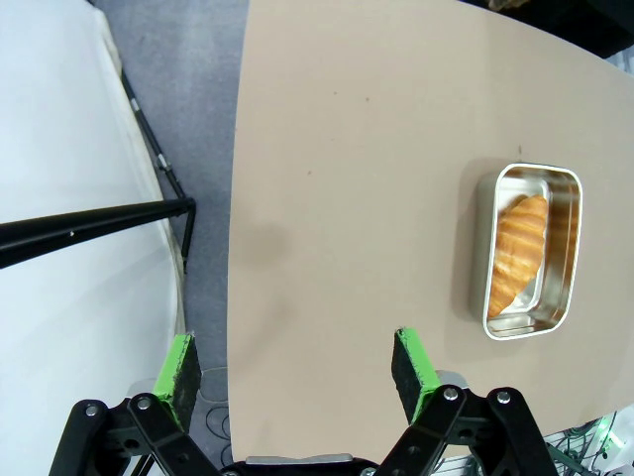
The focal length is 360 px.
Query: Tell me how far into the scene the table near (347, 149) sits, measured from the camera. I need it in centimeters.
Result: 35.1
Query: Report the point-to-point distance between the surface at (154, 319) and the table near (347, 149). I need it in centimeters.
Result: 83.6
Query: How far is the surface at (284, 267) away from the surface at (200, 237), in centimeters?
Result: 88.3
